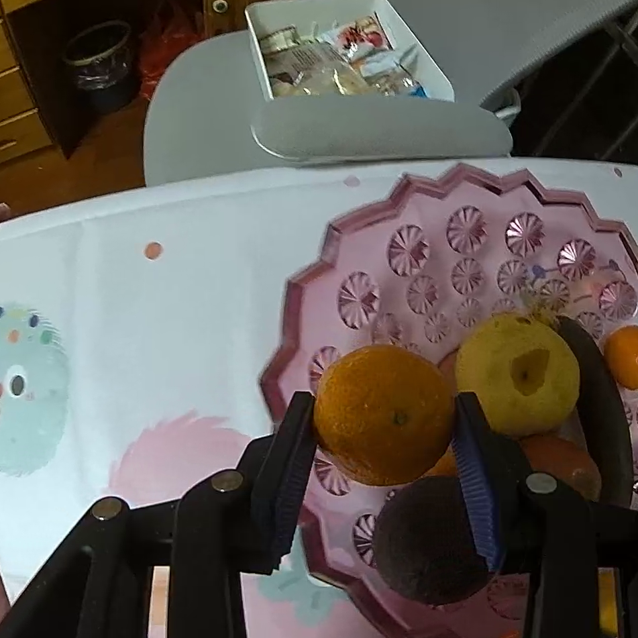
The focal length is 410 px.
Left or right: which way does the yellow apple at (516,373) travel to reach the orange at (382,413) in this shot?
left
The yellow apple at (516,373) is the target. Does the orange at (382,413) need to go farther from the camera or closer to it to reach it? Answer with one word.
farther
Is the orange at (382,413) too wide to fit in a gripper that opens to 8 centimeters? Answer yes or no.
No
